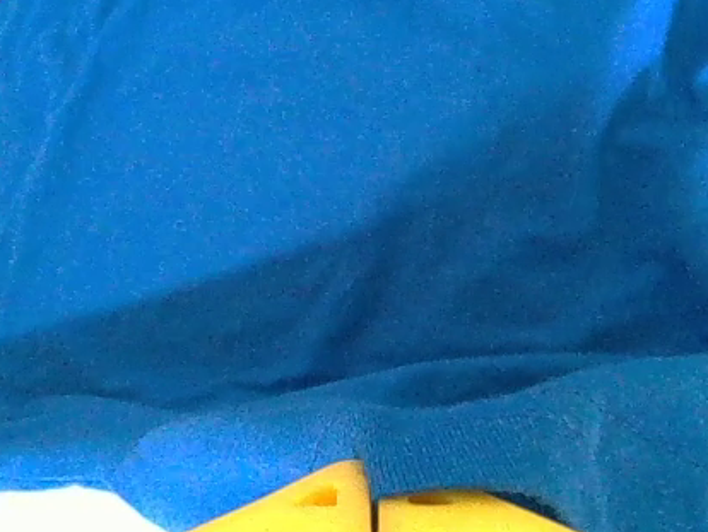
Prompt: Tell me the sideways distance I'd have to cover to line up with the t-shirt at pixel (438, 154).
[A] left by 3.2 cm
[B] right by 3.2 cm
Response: [B] right by 3.2 cm

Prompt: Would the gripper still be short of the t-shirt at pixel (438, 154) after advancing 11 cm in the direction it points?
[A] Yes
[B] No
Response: [A] Yes

